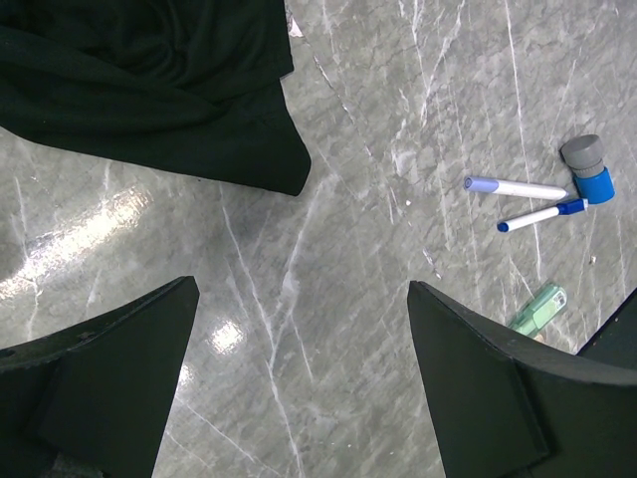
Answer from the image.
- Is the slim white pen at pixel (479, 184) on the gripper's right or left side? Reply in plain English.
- Right, as far as I can tell.
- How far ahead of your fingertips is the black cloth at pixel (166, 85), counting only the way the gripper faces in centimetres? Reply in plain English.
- Roughly 12.8 cm ahead of the tips.
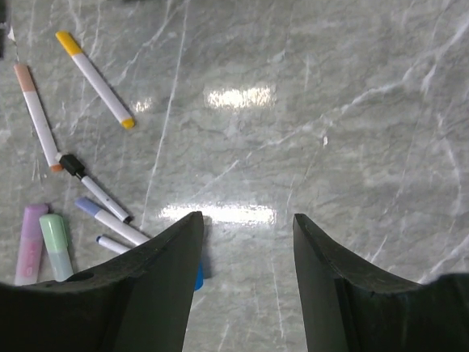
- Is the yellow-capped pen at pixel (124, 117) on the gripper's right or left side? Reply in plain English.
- Left, as far as I can tell.
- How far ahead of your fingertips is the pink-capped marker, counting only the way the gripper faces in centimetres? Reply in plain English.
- Roughly 10.4 cm ahead of the tips.
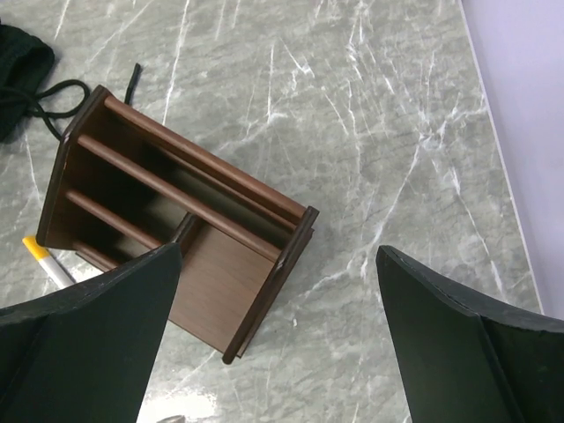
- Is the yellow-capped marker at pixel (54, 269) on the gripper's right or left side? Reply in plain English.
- Left, as far as I can tell.
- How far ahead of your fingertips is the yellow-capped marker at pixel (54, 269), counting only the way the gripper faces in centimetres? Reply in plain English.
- Roughly 9.6 cm ahead of the tips.
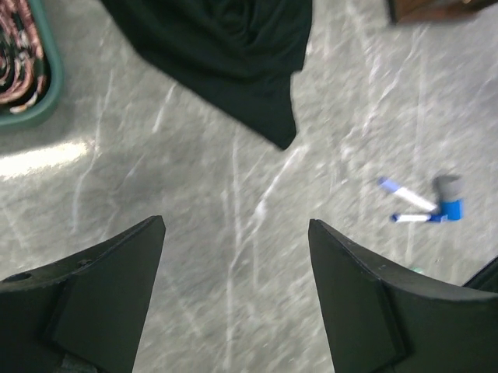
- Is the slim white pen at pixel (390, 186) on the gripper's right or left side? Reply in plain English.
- Right, as far as I can tell.
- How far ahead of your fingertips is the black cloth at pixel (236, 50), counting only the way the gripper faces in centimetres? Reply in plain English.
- Roughly 17.2 cm ahead of the tips.
